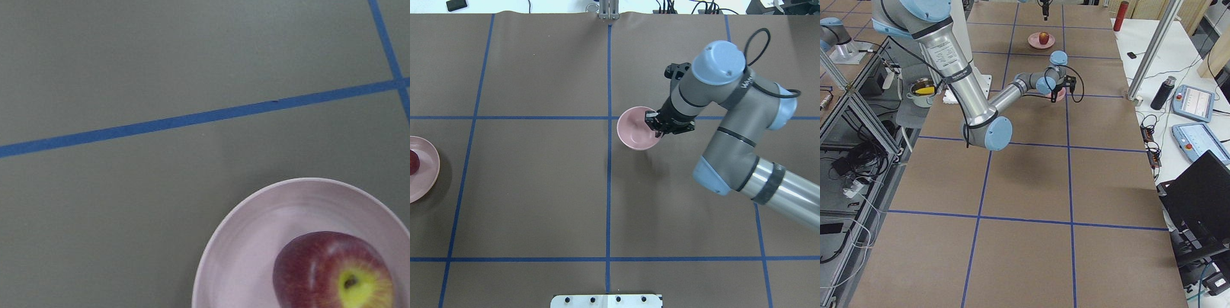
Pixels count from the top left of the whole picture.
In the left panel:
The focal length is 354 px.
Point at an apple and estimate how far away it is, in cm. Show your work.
Position in the image: (334, 282)
Edge pixels: (273, 282), (392, 282)
Size in pixels = 392 - 273 = 119 px
Actual size ≈ 8.1 cm
Distance from the camera = focal length * actual size / size in pixels = 354 * 8.1 / 119 = 24.1 cm
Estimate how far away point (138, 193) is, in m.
0.30
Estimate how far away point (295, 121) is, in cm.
33.5
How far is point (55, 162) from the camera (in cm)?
30.2
